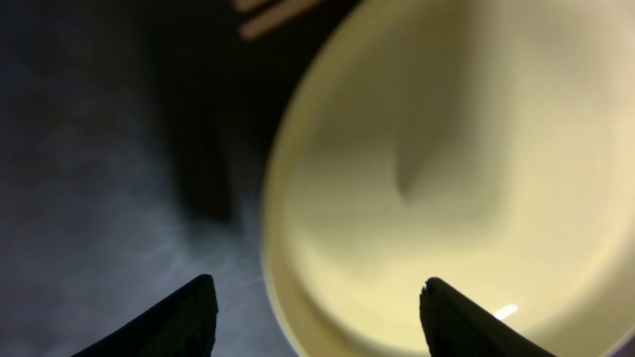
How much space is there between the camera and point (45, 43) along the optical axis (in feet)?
0.289

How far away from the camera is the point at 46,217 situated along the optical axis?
3.97 inches

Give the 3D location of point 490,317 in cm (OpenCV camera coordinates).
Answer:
(3.7, 3.0, 6.9)

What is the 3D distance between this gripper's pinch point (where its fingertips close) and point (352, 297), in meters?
0.041

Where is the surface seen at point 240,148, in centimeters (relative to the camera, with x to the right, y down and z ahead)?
(-2.6, -1.0, 10.7)

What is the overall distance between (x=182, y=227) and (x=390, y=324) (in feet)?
0.308

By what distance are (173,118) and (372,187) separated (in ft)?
0.235

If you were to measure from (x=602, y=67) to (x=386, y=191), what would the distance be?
0.095 metres

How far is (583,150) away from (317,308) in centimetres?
12.8

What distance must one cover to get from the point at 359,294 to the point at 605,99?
125 mm

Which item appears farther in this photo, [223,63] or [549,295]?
[549,295]

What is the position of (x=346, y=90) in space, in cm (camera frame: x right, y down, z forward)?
(0.9, -2.9, 10.7)

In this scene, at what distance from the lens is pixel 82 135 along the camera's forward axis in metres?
0.096

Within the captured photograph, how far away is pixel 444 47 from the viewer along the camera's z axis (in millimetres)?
109

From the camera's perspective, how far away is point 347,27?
10.0 centimetres

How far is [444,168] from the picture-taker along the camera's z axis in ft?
0.402

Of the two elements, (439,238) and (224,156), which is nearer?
(224,156)

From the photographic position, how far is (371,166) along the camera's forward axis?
0.117m

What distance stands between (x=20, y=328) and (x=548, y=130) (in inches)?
8.10

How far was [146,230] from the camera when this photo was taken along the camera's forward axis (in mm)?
109

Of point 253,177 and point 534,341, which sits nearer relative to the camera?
point 253,177

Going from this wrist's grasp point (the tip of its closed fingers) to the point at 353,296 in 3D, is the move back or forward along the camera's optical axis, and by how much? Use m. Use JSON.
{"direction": "forward", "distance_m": 0.036}

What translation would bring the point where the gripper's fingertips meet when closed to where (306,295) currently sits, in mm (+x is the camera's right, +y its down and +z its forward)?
(-5, 12, 31)

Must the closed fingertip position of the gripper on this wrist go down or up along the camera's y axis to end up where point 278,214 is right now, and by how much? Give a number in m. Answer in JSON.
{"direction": "up", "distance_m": 0.021}

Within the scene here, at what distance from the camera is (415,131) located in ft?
0.381
